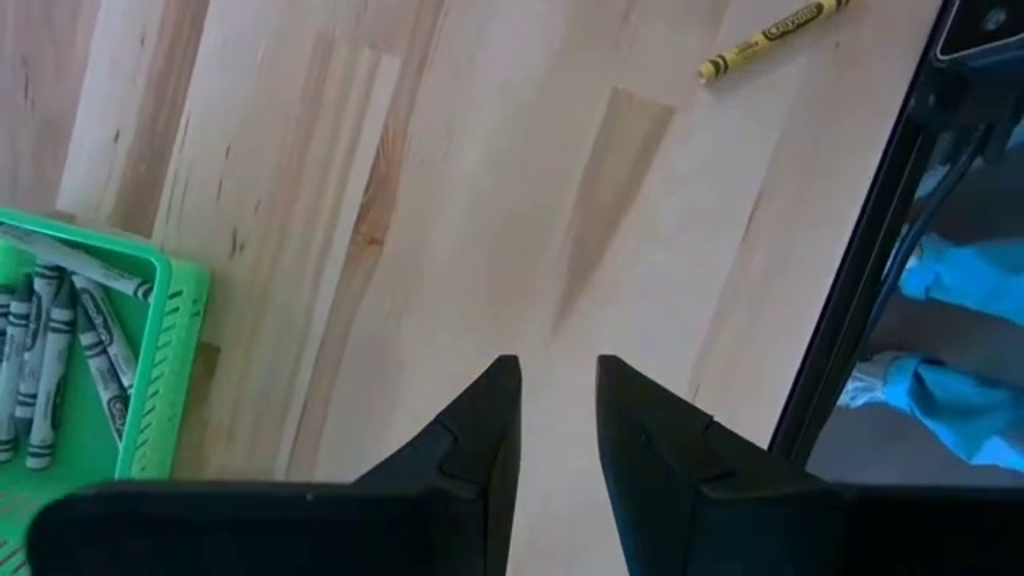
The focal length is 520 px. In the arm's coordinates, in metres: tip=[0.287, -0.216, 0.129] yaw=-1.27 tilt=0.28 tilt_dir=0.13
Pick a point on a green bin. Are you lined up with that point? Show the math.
Green bin: at (96, 384)
Spot straight below the gripper: (523, 310)
Gap right in the image ≈ -0.197 m
Gap up in the image ≈ -0.032 m
Image right, in the arm's axes = (cos(yaw), sin(yaw)) = (cos(-1.27), sin(-1.27)) = (0.296, -0.955)
Image up, in the arm's axes = (-sin(yaw), cos(yaw)) = (0.955, 0.296)
Move = gap right × image right + gap up × image up = -0.197 × (0.296, -0.955) + (-0.032) × (0.955, 0.296) = (-0.089, 0.179) m
Goal = tip + move = (0.287, -0.216) + (-0.089, 0.179) = (0.198, -0.037) m
Length of the move = √((-0.089)² + 0.179²) = 0.200 m
Lined up (within 0.02 m)? 0.200 ≥ 0.02, so no
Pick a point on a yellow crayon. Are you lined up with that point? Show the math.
Yellow crayon: at (772, 37)
Spot straight below the gripper: (523, 310)
Gap right in the image ≈ 0.110 m
Gap up in the image ≈ 0.124 m
Image right, in the arm's axes = (cos(yaw), sin(yaw)) = (cos(-1.27), sin(-1.27)) = (0.296, -0.955)
Image up, in the arm's axes = (-sin(yaw), cos(yaw)) = (0.955, 0.296)
Move = gap right × image right + gap up × image up = 0.110 × (0.296, -0.955) + 0.124 × (0.955, 0.296) = (0.151, -0.068) m
Goal = tip + move = (0.287, -0.216) + (0.151, -0.068) = (0.438, -0.284) m
Length of the move = √(0.151² + (-0.068)²) = 0.166 m
Lined up (within 0.02 m)? 0.166 ≥ 0.02, so no
